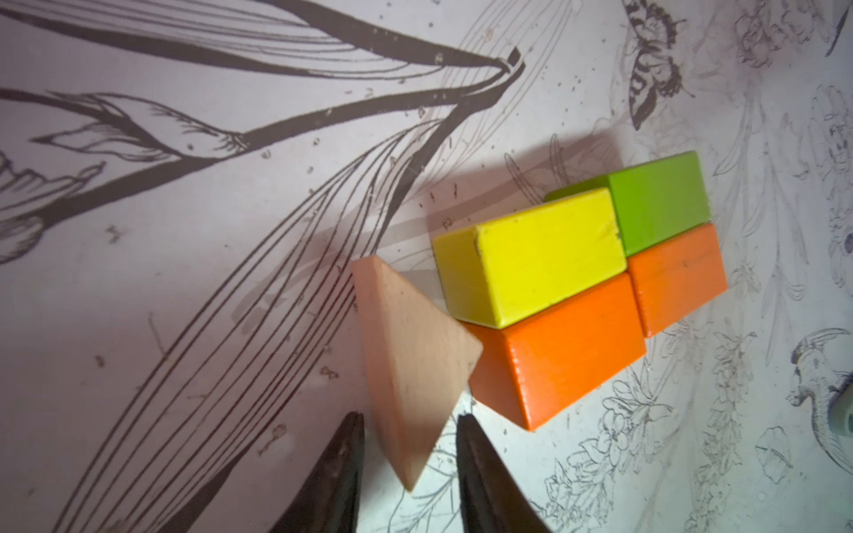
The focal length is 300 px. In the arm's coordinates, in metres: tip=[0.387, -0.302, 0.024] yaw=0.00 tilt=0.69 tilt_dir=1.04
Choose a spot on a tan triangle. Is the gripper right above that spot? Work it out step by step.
Tan triangle: pixel (411, 365)
Where the gripper would land: (413, 430)
Gap right in the picture ≈ -0.009 m
Gap up in the picture ≈ 0.023 m
Picture right, in the arm's axes = (cos(yaw), sin(yaw)) = (cos(0.00), sin(0.00)) = (1.000, 0.000)
Picture up, in the arm's axes = (-sin(yaw), cos(yaw)) = (0.000, 1.000)
Move = gap right × picture right + gap up × picture up = -0.009 × (1.000, 0.000) + 0.023 × (0.000, 1.000) = (-0.009, 0.023) m
New position = tip + move = (0.387, -0.302) + (-0.009, 0.023) = (0.378, -0.279) m
Distance to move = √((-0.009)² + 0.023²) = 0.025 m
Lined up (within 0.02 m)? 0.025 ≥ 0.02, so no
